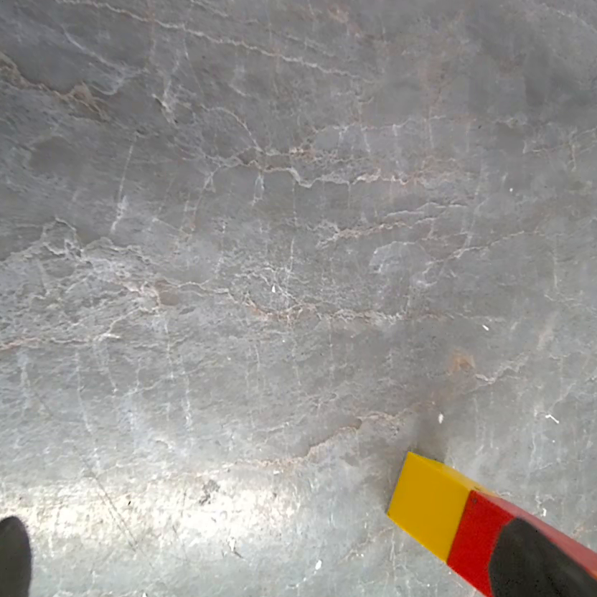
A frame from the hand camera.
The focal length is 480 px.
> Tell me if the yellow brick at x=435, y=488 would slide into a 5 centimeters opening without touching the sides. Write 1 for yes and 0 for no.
1
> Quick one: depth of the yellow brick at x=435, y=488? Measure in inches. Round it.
9
